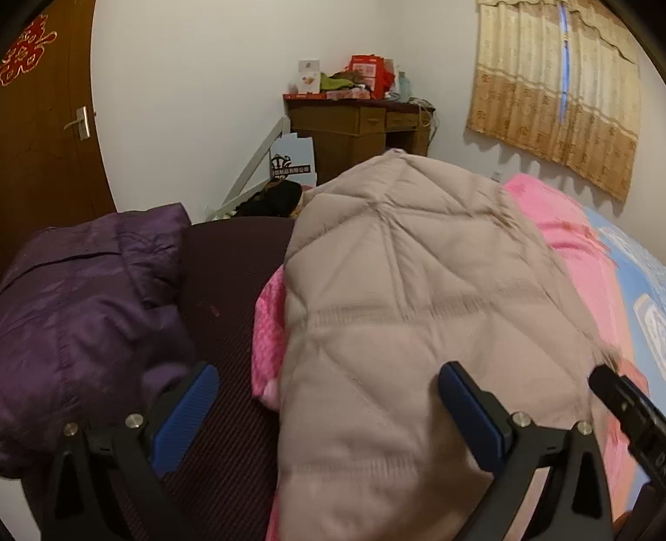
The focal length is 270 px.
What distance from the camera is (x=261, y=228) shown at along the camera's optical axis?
0.360m

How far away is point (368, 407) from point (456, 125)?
2316mm

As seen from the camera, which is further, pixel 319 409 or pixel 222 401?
pixel 222 401

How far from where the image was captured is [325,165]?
150.2 centimetres

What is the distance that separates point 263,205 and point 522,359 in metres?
1.432

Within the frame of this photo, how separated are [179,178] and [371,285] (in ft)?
4.524

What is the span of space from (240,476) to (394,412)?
126 millimetres

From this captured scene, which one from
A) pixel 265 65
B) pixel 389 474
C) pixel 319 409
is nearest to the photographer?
pixel 389 474

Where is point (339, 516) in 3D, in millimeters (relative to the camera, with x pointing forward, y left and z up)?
(67, -4, -91)

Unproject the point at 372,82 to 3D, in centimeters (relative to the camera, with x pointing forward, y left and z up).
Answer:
(156.7, -29.8, 136.6)

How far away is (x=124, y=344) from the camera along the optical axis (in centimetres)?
13.1

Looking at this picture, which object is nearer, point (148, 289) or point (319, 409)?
point (319, 409)

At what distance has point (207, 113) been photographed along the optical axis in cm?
108.8

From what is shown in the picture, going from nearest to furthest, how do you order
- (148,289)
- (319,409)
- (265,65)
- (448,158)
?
(319,409) → (148,289) → (265,65) → (448,158)

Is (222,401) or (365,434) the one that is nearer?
(365,434)

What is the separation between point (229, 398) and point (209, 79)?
145.1 cm

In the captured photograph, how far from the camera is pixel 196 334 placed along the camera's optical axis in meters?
0.228

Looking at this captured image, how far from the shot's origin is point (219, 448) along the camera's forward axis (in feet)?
0.482

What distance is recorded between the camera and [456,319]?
118mm

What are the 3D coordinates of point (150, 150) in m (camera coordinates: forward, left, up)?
(0.948, 0.852, 0.586)

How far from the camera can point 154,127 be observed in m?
0.904

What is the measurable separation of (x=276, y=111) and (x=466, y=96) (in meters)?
1.462

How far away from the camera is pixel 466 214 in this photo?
164 millimetres
